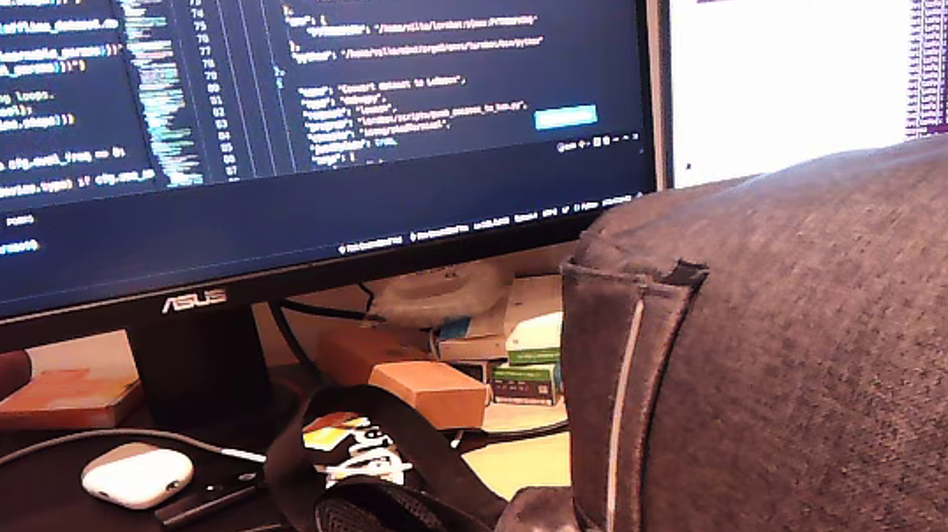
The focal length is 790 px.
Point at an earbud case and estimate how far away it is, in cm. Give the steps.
Position in the image: (133, 471)
Opposite edges: (81, 476), (192, 476)
Apparent size = 192 - 81 = 111 px
Actual size: about 7.4 cm
Distance = focal length * actual size / apparent size = 790 * 7.4 / 111 = 52.7 cm
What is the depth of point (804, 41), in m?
0.536
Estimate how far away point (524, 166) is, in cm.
50.5
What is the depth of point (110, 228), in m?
0.419
